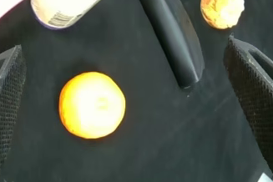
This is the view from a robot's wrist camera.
> How wide does the hand have to open to take the orange at [91, 104]?
a: 4.6 inches b: 2.9 inches
b
> In this picture, how far from the camera is the orange at [91, 104]?
a: 5.4 inches b: 11.2 inches c: 23.0 inches
b
